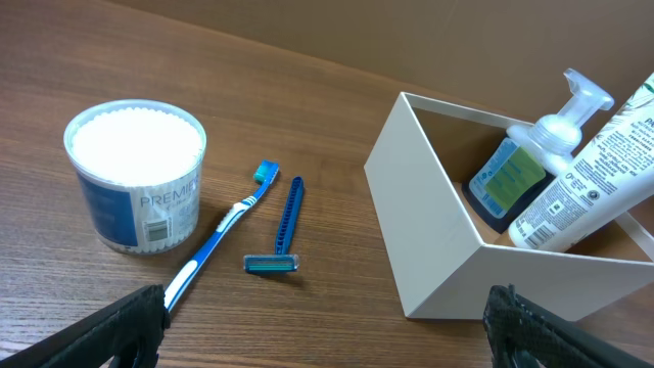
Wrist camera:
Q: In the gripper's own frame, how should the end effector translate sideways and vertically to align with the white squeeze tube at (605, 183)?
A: Right by 223 mm, then down by 43 mm
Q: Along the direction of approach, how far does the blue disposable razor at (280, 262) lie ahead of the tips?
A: 131 mm
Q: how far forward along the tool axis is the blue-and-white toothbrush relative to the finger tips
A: 236 mm
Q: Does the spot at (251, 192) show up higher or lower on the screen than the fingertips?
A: Higher
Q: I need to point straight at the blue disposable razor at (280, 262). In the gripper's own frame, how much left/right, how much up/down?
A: Left by 36 mm, then down by 92 mm
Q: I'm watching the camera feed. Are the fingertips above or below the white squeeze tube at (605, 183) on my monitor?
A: Below
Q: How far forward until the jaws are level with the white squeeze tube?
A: 167 mm
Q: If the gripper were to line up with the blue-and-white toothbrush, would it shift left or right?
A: Left
